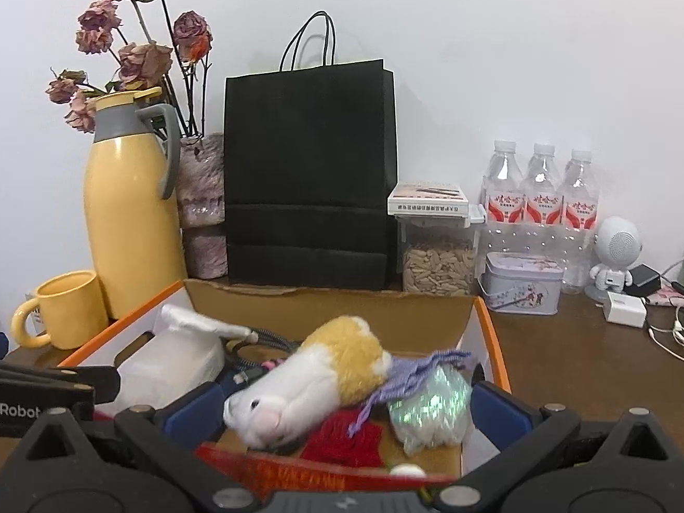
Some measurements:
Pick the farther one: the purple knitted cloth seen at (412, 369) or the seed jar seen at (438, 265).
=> The seed jar, I'd say.
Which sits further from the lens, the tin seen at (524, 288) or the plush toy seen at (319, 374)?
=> The tin, I'd say.
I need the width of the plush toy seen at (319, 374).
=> I'd estimate 4.9 cm.
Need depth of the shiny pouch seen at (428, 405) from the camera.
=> The shiny pouch seen at (428, 405) sits about 25.3 cm away.
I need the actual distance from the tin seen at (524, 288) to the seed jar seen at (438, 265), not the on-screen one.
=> Close to 12.1 cm.
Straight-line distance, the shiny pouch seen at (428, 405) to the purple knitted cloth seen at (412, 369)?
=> Just about 2.8 cm.
